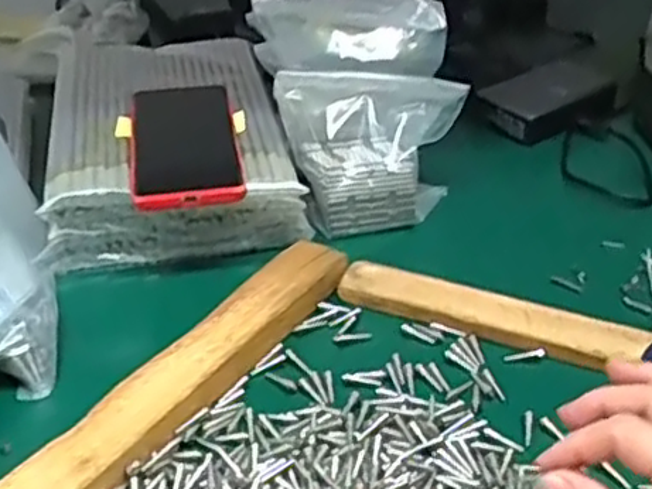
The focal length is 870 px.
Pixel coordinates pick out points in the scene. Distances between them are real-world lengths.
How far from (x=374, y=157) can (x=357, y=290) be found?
0.115 m

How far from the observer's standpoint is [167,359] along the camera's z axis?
20.31 inches

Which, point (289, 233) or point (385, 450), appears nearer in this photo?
point (385, 450)

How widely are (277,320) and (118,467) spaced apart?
0.146 meters

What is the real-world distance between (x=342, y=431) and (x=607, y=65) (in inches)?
23.15

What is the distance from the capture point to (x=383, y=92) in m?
0.651

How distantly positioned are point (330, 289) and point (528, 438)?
0.175 metres

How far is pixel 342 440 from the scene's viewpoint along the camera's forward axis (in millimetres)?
485

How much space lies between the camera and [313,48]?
0.648 metres

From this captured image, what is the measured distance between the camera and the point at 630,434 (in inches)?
13.91

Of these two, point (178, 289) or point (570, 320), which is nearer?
point (570, 320)

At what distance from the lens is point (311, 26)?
0.636 m

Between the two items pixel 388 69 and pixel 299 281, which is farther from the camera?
pixel 388 69

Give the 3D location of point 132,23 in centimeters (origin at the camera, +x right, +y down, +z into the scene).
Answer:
(-21.1, -24.1, 94.5)

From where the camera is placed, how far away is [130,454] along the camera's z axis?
460mm

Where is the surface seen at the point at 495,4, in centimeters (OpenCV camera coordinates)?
(20.6, -29.1, 105.1)

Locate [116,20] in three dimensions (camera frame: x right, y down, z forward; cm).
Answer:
(-22.9, -24.6, 95.0)

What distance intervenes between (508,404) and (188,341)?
19.7 centimetres

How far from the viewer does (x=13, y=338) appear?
0.521 m

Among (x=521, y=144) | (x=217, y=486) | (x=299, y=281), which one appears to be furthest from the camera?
(x=521, y=144)

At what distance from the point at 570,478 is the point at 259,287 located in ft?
0.897

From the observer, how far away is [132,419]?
475 millimetres

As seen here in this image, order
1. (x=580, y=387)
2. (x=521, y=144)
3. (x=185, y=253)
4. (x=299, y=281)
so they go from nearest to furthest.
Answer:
(x=580, y=387) → (x=299, y=281) → (x=185, y=253) → (x=521, y=144)
